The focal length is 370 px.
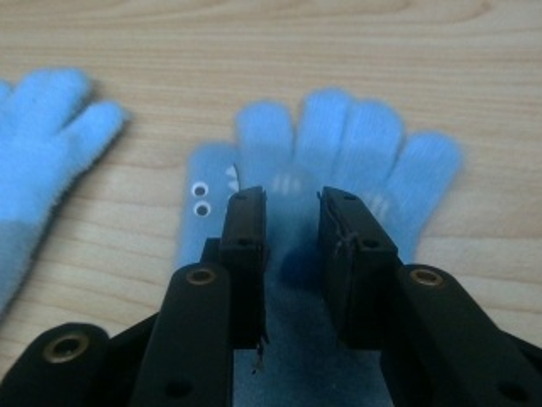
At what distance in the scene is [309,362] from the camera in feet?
0.278

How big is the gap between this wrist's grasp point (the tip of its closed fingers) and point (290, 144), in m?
0.025

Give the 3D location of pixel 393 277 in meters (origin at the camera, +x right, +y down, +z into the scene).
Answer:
(0.024, 0.014, 0.073)

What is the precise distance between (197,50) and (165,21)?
0.026 m

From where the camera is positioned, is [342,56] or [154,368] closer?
[154,368]

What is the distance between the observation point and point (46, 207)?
0.385 ft

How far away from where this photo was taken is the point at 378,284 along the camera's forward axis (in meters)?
0.074

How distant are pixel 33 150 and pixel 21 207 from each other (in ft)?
0.073

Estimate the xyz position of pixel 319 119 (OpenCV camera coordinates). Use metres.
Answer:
(0.015, -0.027, 0.118)

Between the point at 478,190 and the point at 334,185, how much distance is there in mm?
54

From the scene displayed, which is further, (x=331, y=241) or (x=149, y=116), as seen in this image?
(x=149, y=116)

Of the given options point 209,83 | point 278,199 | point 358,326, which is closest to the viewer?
point 358,326

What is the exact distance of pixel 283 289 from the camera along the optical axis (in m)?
0.092

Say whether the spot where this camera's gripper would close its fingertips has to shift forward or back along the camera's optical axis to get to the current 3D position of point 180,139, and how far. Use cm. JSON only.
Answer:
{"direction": "forward", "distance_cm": 2.7}

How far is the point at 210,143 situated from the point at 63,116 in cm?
5.5

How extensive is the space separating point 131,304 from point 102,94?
90 millimetres

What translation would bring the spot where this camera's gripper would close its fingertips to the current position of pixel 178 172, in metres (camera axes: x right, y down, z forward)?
(-0.038, -0.018, 0.020)

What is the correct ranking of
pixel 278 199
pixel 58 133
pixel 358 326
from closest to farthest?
pixel 358 326 < pixel 278 199 < pixel 58 133

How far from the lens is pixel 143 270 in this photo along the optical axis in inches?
4.62

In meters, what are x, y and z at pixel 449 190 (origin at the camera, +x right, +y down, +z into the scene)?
(0.055, -0.004, 0.115)

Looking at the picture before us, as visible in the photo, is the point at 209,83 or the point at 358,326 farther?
the point at 209,83

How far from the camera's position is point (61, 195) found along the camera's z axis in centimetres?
13.0

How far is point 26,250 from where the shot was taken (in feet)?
0.369

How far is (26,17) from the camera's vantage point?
0.571ft

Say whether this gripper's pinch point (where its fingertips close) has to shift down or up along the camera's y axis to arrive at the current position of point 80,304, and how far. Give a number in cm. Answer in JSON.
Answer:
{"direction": "down", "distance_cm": 2.5}

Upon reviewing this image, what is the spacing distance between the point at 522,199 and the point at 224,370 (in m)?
0.118

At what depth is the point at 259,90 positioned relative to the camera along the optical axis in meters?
0.148
